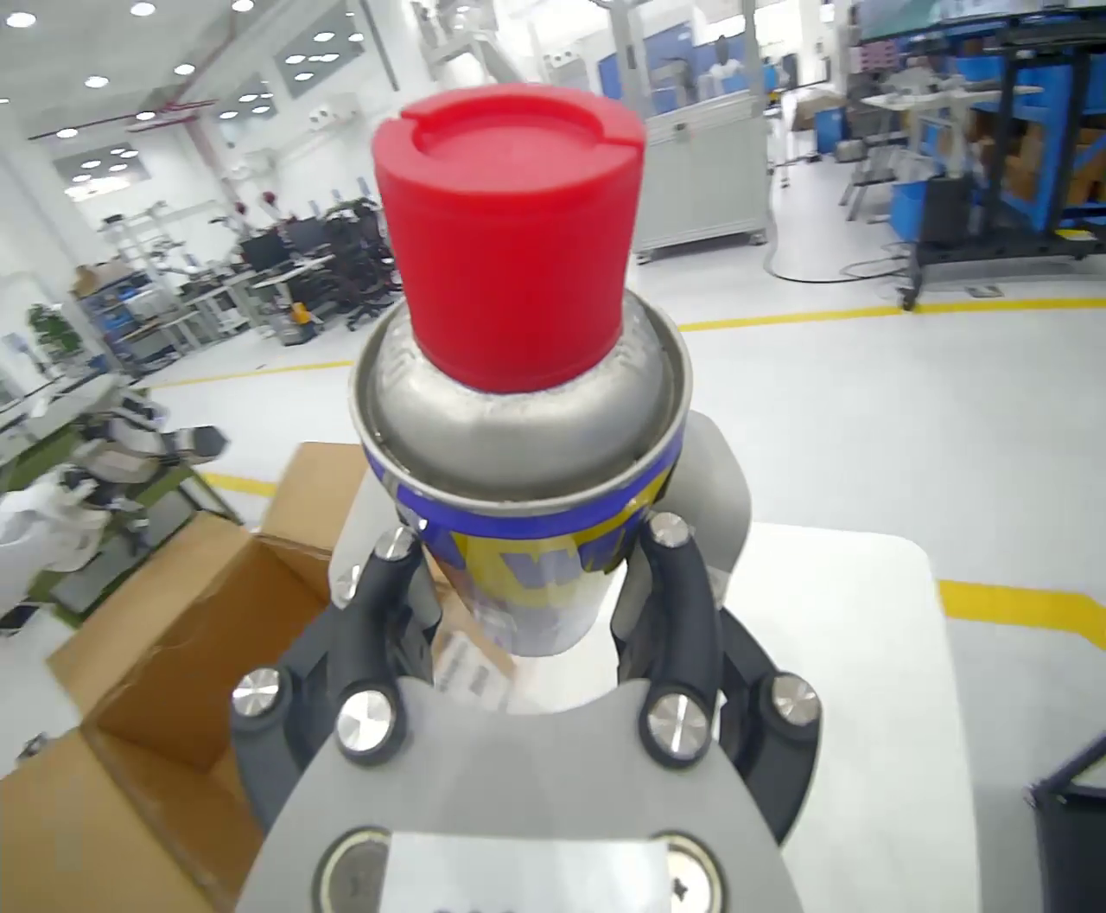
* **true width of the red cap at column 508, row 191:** 3 cm
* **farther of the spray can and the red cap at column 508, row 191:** The spray can
